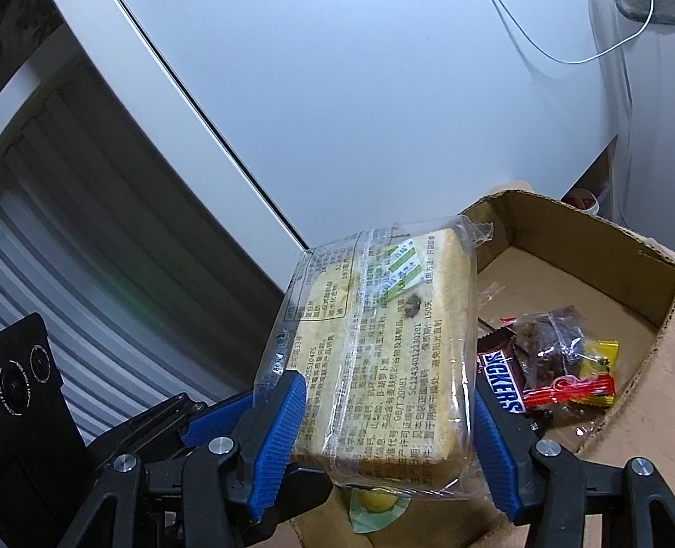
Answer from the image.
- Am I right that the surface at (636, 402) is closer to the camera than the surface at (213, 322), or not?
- Yes.
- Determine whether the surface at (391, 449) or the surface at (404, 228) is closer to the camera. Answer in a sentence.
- Between the surface at (404, 228) and the surface at (391, 449), the nearer to the camera turns out to be the surface at (391, 449).
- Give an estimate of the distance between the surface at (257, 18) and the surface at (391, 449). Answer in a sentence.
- The real-world distance between the surface at (257, 18) and the surface at (391, 449) is approximately 28.2 cm.
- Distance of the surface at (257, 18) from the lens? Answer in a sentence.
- Looking through the camera, the surface at (257, 18) is about 20.0 cm away.
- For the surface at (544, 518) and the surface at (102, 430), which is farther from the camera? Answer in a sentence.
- Between the surface at (544, 518) and the surface at (102, 430), the more distant from the lens is the surface at (102, 430).
